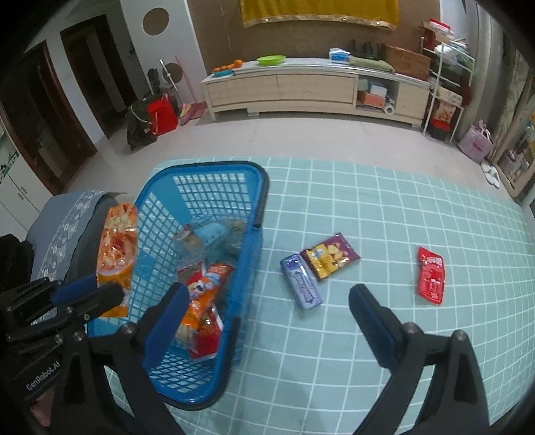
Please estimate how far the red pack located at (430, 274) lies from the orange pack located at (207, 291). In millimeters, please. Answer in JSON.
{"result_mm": 311}
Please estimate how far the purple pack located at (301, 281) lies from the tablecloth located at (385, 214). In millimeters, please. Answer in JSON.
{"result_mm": 190}
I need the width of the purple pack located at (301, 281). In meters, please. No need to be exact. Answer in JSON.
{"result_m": 0.03}
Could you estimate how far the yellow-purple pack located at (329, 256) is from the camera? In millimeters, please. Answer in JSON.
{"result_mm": 278}
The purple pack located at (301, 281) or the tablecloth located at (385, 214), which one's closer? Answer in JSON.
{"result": "purple pack"}
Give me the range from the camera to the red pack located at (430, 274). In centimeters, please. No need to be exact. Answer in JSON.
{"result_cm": 23}
